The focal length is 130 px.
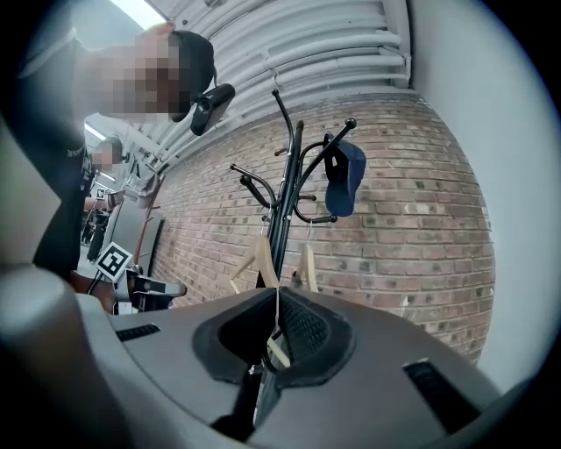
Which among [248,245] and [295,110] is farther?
[295,110]

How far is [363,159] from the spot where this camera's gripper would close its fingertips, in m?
0.43

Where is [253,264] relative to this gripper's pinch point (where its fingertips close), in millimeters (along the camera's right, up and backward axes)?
(-121, -158, -534)

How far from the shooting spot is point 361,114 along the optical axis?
0.65 m

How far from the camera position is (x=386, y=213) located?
1.486ft

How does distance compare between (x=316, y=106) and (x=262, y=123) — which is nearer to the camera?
(x=316, y=106)

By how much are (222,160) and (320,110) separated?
0.96 m

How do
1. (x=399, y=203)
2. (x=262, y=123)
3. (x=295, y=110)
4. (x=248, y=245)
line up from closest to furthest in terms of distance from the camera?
1. (x=399, y=203)
2. (x=248, y=245)
3. (x=295, y=110)
4. (x=262, y=123)

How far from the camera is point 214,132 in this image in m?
1.40

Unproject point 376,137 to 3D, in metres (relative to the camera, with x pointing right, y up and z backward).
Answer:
(0.541, 0.474, -0.562)

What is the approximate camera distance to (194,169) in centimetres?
140.3

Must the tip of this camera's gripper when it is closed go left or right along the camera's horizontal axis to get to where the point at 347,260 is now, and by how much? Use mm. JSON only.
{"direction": "right", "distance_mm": 273}

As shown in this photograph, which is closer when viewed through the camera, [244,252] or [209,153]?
[244,252]

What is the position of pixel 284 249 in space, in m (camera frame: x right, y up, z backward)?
(0.012, -0.059, -0.286)

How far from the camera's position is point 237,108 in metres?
1.06

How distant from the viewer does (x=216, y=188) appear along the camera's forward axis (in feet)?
3.31

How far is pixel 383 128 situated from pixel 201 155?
1.89 m

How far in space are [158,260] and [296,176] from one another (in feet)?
5.68

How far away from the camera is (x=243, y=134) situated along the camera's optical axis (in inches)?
45.34

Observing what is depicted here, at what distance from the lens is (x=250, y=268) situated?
0.64m

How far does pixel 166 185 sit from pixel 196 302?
6.951ft

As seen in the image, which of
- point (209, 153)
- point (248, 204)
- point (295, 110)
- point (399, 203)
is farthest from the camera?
point (209, 153)

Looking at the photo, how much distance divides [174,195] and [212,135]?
0.93 meters

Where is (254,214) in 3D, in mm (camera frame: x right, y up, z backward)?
(-139, 46, -741)

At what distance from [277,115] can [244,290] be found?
1406 mm

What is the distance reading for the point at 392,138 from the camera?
518 millimetres

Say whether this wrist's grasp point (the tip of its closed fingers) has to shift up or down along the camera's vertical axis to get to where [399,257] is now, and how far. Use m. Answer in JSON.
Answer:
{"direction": "down", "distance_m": 0.077}
